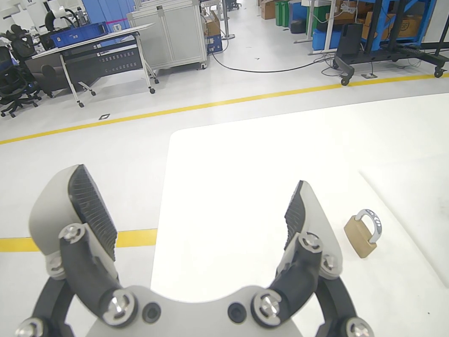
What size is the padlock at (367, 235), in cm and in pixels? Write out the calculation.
True size ≈ 4.3 cm
Edge pixels: (354, 215), (375, 247)
Size in the image = √((375 − 354)² + (247 − 215)²) = 38 px
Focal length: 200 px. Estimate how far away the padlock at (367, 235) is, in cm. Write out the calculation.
Depth = focal length × true size / size in the image = 200 × 4.3 / 38 = 22.6 cm
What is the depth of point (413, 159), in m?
0.337
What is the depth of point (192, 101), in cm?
243.6
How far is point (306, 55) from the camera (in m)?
2.949
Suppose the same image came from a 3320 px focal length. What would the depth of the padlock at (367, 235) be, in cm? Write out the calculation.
Depth = focal length × true size / size in the image = 3320 × 4.3 / 38 = 375.7 cm
